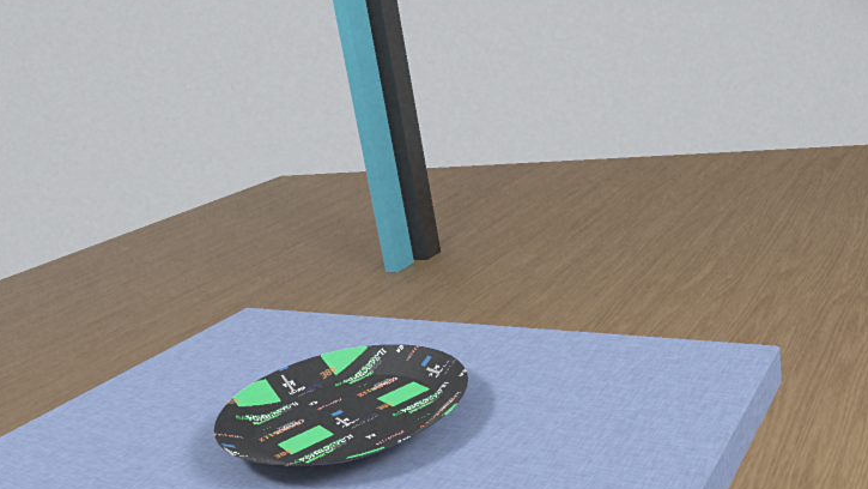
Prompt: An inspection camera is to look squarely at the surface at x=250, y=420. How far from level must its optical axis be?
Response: 59 deg

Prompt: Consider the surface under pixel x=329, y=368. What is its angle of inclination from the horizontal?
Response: 31 deg

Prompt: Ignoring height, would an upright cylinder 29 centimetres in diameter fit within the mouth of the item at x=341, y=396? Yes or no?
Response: no

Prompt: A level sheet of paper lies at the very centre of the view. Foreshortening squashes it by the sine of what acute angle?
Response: 15 deg

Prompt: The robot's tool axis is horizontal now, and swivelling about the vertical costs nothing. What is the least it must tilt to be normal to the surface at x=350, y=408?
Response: 90 deg

